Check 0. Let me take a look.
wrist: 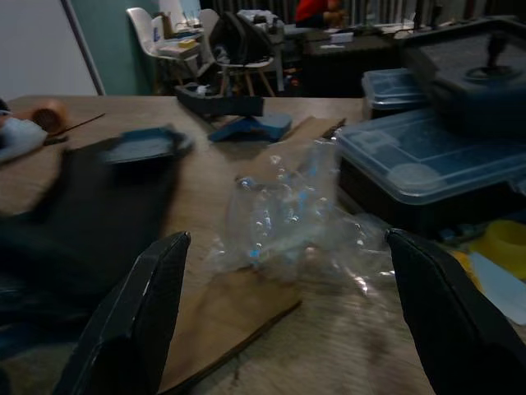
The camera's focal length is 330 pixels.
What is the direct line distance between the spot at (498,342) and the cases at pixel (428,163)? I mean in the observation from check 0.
13.2 centimetres
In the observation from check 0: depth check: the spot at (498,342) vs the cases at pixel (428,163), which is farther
The cases at pixel (428,163)
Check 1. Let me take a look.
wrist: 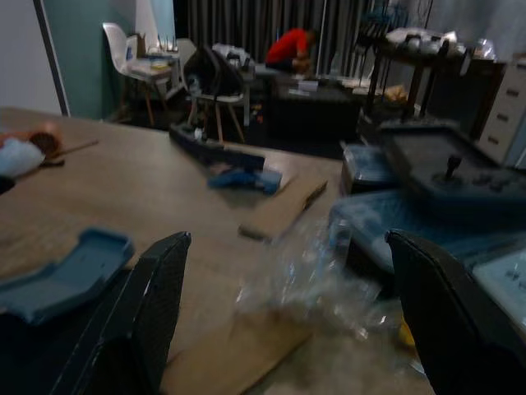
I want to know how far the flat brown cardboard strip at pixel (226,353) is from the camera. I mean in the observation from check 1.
20.6 centimetres
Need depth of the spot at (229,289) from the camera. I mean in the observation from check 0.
17.9 centimetres
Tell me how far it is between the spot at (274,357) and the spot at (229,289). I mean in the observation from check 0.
4.7 centimetres
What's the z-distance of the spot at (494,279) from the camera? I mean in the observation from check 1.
22.1 centimetres
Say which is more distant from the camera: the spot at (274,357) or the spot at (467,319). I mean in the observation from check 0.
The spot at (274,357)
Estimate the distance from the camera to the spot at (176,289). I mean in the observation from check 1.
9.5 centimetres
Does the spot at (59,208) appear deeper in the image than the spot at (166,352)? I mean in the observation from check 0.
Yes
